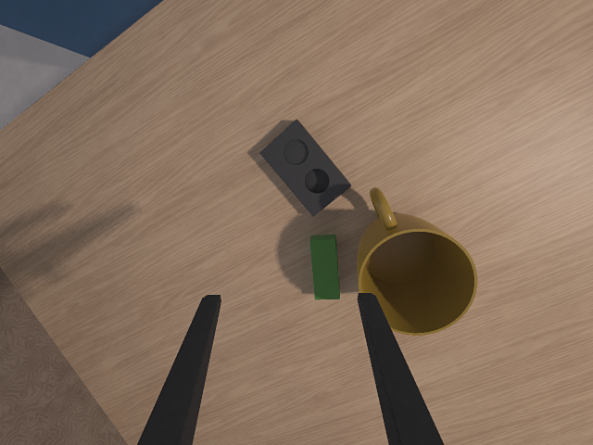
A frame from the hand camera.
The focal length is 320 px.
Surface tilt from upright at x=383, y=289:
6 degrees
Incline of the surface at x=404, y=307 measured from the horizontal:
87 degrees
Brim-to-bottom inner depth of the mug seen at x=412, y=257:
8.2 cm
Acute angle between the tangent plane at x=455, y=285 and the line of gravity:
2 degrees
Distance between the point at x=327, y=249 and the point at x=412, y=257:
8.5 cm
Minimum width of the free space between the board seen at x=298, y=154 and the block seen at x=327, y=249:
2.3 cm
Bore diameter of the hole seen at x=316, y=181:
2.3 cm
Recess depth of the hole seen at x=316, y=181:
1.5 cm
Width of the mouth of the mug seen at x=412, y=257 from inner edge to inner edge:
8.1 cm
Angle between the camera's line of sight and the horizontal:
75 degrees
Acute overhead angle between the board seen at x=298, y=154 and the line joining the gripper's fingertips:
49 degrees
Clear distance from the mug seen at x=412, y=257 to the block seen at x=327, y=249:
2.0 cm
